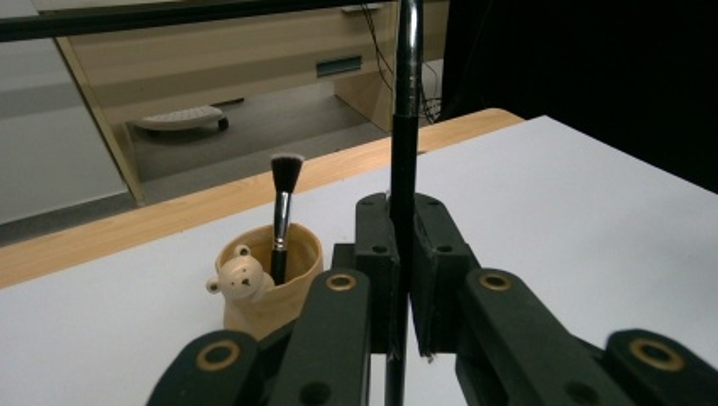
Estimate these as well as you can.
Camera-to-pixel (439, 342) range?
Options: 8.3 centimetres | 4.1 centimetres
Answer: 8.3 centimetres
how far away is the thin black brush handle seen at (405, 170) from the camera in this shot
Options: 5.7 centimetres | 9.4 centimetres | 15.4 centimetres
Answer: 9.4 centimetres
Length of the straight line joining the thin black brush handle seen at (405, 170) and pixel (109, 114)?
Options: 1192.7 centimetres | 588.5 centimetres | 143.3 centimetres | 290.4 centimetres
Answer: 143.3 centimetres
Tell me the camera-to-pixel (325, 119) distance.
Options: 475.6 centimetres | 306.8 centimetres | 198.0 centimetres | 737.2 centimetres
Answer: 198.0 centimetres
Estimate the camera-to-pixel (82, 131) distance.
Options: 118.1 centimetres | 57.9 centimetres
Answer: 118.1 centimetres
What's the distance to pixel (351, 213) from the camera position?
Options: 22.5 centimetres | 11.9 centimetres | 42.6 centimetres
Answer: 42.6 centimetres
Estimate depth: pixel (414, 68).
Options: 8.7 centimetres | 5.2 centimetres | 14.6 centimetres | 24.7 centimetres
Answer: 8.7 centimetres
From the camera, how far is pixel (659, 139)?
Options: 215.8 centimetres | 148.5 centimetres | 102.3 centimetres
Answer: 102.3 centimetres
